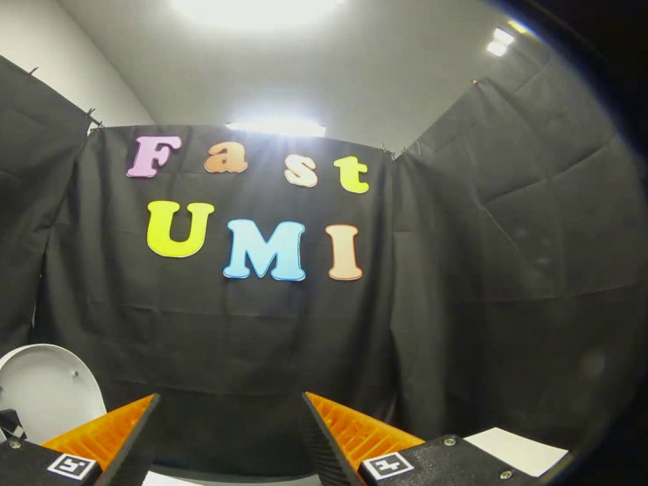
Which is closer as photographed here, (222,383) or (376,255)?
(222,383)

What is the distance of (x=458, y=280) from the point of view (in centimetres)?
108.1

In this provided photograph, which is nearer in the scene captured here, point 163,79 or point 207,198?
point 207,198

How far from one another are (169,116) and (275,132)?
2.30m

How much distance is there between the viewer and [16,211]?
2.240 feet

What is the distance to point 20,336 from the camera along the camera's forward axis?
62.2 centimetres

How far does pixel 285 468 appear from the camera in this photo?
97.0cm

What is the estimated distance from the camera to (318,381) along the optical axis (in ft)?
3.79

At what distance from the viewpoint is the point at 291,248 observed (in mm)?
1352

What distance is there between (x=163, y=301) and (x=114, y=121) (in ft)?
7.80

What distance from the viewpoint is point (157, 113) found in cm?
277.5

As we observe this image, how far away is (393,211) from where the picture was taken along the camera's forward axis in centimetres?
157.7

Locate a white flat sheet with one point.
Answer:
[516,449]

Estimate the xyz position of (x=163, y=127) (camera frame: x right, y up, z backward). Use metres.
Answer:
(-0.924, 0.877, -1.415)

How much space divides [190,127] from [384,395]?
2025 millimetres

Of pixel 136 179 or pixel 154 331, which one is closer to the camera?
pixel 154 331

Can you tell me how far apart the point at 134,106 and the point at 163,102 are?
371 mm

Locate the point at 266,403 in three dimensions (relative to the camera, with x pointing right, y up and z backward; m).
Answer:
(-0.210, -0.823, -1.056)
